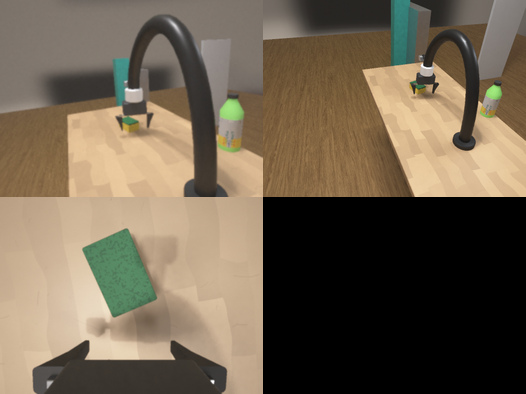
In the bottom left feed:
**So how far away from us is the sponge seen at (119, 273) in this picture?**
0.148 metres

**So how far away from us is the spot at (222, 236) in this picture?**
0.184 metres

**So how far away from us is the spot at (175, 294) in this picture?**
0.190 metres

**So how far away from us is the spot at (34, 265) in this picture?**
0.187 metres

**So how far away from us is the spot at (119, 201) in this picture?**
0.180 metres

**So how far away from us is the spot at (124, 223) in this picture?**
0.183 metres

